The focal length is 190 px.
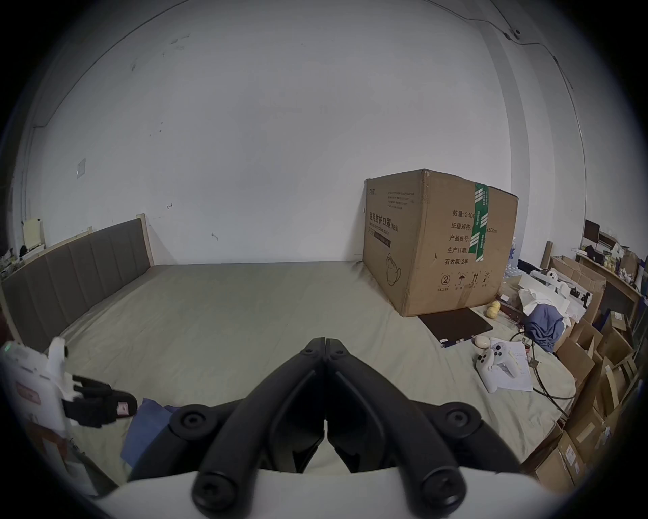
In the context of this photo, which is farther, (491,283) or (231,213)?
(231,213)

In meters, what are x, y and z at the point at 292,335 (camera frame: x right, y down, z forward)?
(-0.093, 0.222, 0.537)

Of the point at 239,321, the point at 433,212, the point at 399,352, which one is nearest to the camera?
the point at 399,352

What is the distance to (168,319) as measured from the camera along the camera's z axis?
0.531 metres

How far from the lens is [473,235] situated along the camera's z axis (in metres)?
0.537

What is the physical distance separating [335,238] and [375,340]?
72.9 centimetres

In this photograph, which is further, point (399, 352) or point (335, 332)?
point (335, 332)

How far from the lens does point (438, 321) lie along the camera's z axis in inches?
22.79

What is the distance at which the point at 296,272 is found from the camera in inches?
38.92

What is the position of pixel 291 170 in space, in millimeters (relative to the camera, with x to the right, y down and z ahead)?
(-178, -497, 991)

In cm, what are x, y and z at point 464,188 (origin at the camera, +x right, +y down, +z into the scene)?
(45.3, -23.1, 48.5)

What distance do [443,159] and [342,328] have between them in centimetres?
123.9

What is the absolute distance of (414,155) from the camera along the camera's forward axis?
3.277 feet

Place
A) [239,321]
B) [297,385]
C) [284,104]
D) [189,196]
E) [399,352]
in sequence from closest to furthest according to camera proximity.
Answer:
[297,385] < [399,352] < [239,321] < [284,104] < [189,196]

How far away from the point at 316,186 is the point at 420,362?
0.964m

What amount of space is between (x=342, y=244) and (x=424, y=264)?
643mm

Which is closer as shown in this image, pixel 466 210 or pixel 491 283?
pixel 466 210

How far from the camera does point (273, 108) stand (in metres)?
0.850

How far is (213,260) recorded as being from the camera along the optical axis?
1.116m

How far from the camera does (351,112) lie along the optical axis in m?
0.890

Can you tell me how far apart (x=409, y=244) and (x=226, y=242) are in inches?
39.87

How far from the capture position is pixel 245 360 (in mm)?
428

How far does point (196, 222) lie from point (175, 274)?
34.9 cm
